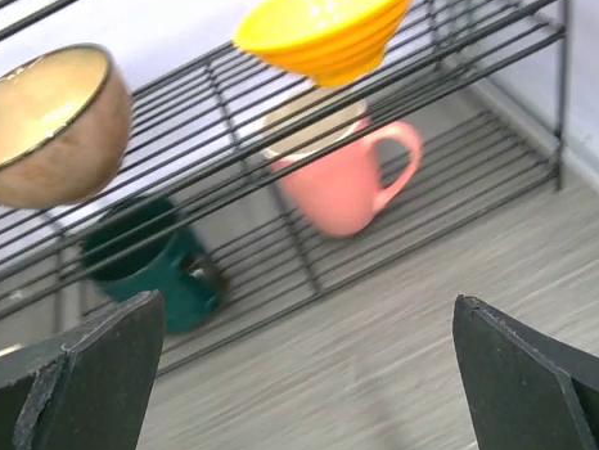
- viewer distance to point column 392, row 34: 31.5 centimeters.
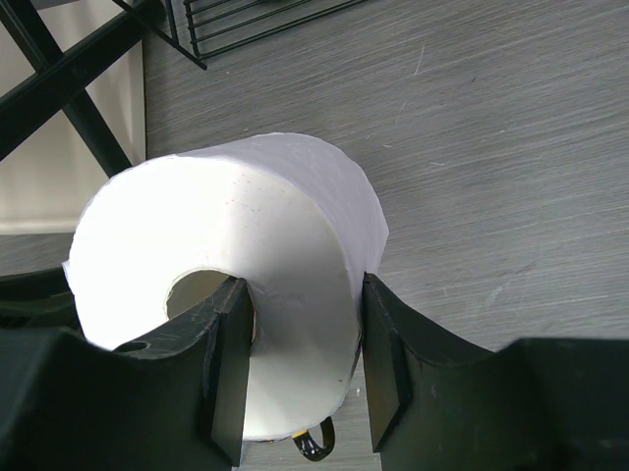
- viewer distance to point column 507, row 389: 4.3 centimeters.
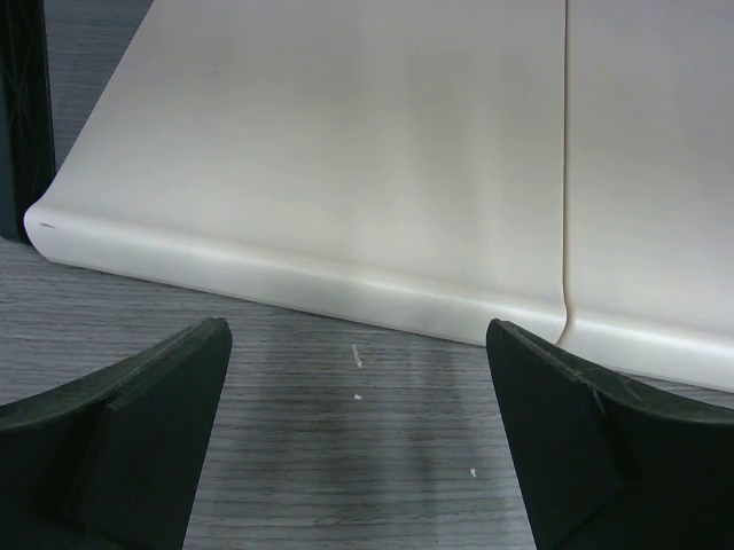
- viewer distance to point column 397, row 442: 18.5 centimeters.
